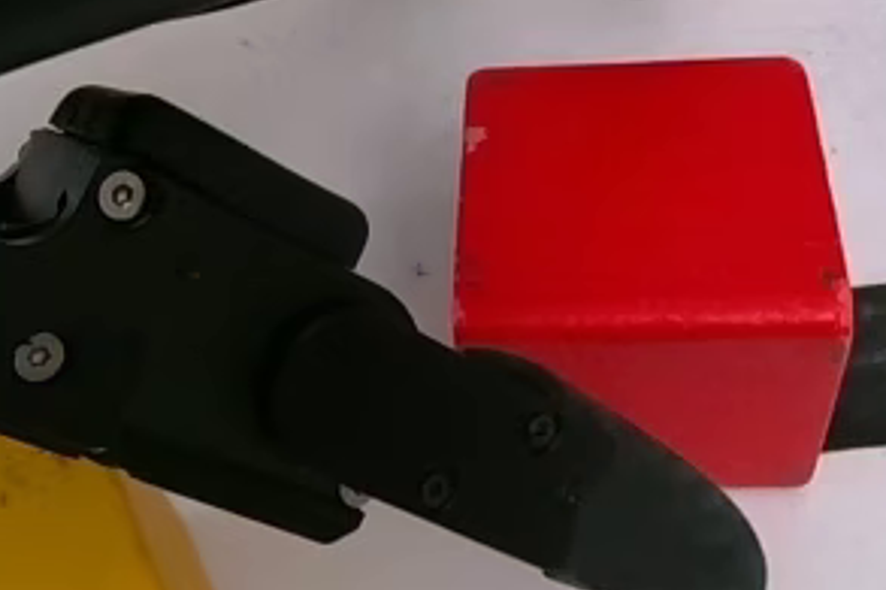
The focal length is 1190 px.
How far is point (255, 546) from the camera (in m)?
0.18
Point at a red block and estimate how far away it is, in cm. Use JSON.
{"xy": [645, 243], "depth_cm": 14.4}
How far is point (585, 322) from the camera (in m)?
0.14
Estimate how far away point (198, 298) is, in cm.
8.8
